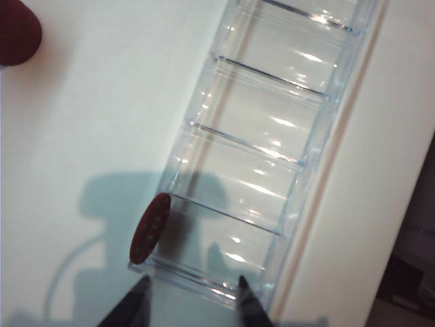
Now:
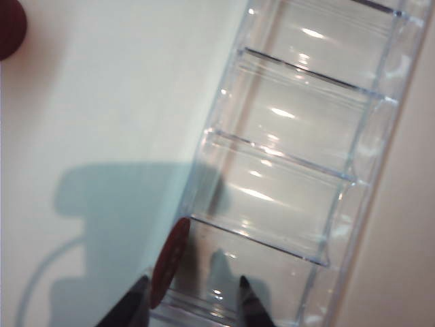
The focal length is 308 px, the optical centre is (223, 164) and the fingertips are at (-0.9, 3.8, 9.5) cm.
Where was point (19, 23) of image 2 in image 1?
[35, 33]
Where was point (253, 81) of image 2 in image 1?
[227, 83]
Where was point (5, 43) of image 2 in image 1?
[23, 50]
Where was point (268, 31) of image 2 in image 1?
[240, 42]
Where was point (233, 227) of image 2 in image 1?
[208, 203]
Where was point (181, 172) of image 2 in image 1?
[166, 157]
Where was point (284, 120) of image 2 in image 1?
[253, 116]
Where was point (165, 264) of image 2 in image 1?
[147, 226]
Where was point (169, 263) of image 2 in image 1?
[151, 227]
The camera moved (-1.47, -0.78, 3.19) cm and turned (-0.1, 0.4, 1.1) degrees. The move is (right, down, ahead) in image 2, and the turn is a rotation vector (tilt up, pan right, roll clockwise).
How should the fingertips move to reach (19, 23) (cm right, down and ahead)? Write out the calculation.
Same point in image 1: (35, 33)
Lens distortion: small
Corrected for the turn = (35, 33) rotated by (0.1, -0.4, -1.1) degrees = (29, 35)
Disparity in y = 35 - 23 = 12 px
Pixels from centre = 35 - 164 = -129 px
Depth = (focal length * move down - pixels from centre * move ahead) / disparity = (308 * (-0.78) - (-129) * 3.19) / 12 = (-240.24 - (-411.51)) / 12 = 171.27 / 12 = 14.3 cm
Right of the camera = (x - centre x) * depth / focal length = (19 - 223) * 14.3 / 308 = -9.5 cm
Down from the camera = (y - centre y) * depth / focal length = (23 - 164) * 14.3 / 308 = -6.5 cm
Offset = (right, down, depth) - fingertips = (-9.5, -6.5, 14.3) - (-0.9, 3.8, 9.5) = (-8.6, -10.3, 4.8) cm
Between the fingers? no
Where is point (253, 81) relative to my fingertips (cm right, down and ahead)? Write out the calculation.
Same point in image 1: (227, 83)
Lens distortion: small
Corrected for the turn = (227, 83) rotated by (0.1, -0.4, -1.1) degrees = (223, 82)
Disparity in x = 223 - 253 = -30 px
Pixels from centre = 223 - 223 = 0 px
Depth = (focal length * move right - pixels from centre * move ahead) / disparity = (308 * (-1.47) - 0 * 3.19) / (-30) = (-452.76 - 0) / (-30) = -452.76 / (-30) = 15.1 cm
Right of the camera = (x - centre x) * depth / focal length = (253 - 223) * 15.1 / 308 = 1.5 cm
Down from the camera = (y - centre y) * depth / focal length = (81 - 164) * 15.1 / 308 = -4.1 cm
Offset = (right, down, depth) - fingertips = (1.5, -4.1, 15.1) - (-0.9, 3.8, 9.5) = (2.4, -7.9, 5.6) cm
Between the fingers? no
